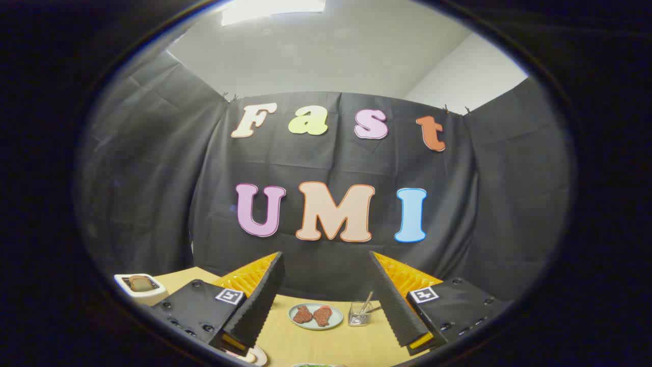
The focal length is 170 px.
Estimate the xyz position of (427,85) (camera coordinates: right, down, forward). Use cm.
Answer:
(122.1, -151.3, 141.7)

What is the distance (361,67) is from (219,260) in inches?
104.54

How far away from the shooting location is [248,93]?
1.84 meters

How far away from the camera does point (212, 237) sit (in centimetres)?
74.2

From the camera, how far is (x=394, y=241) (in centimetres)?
70.6

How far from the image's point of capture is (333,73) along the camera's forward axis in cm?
169.3

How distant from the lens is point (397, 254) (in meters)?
0.69

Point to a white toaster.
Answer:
[147, 295]

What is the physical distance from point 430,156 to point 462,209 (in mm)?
382

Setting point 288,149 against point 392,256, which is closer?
point 392,256

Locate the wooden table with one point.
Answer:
(352,346)

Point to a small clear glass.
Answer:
(359, 314)

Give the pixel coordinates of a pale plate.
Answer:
(259, 355)

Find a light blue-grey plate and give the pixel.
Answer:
[334,321]

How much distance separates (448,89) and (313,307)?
2194 mm

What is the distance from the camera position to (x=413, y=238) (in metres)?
0.69

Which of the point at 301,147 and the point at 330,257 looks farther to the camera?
the point at 301,147

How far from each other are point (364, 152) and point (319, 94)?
545mm

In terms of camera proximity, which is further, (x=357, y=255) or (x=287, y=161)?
(x=287, y=161)

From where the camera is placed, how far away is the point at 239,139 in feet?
2.81

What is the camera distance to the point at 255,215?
76.7 cm

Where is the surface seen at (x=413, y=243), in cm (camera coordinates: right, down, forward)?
(39.9, 29.3, 69.3)
